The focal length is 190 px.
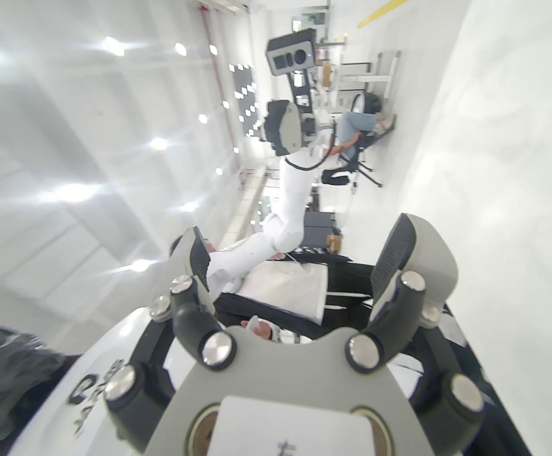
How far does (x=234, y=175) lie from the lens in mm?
6945

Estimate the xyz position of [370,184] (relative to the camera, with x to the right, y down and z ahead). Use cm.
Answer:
(118.1, -44.4, 290.0)

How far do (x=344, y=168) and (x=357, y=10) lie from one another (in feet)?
10.624

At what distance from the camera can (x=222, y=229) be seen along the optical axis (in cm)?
631.8

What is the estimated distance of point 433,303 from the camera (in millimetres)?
74

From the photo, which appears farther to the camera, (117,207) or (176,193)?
(176,193)

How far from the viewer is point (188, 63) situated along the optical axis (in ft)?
17.016

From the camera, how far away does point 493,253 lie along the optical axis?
0.253 metres

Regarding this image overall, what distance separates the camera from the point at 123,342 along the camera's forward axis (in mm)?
320

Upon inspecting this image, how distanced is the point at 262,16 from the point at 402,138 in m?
6.383

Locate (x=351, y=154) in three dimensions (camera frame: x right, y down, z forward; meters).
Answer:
(0.676, -0.677, 2.194)

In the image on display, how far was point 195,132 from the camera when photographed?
5453mm

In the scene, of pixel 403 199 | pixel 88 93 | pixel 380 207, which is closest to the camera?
pixel 403 199

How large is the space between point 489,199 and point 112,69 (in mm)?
5954

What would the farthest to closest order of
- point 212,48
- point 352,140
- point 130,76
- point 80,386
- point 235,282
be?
1. point 212,48
2. point 130,76
3. point 352,140
4. point 235,282
5. point 80,386

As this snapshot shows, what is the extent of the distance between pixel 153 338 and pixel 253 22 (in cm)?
795.5

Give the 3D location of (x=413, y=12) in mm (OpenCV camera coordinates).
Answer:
(1149, -1904, 1816)

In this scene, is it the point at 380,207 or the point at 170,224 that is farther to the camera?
the point at 170,224

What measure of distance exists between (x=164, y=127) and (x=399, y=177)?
17.489ft

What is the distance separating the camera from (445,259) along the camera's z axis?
0.259 ft

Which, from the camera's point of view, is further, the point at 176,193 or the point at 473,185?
the point at 176,193

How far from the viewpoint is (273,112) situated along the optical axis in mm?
224

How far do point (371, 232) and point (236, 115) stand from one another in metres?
6.096
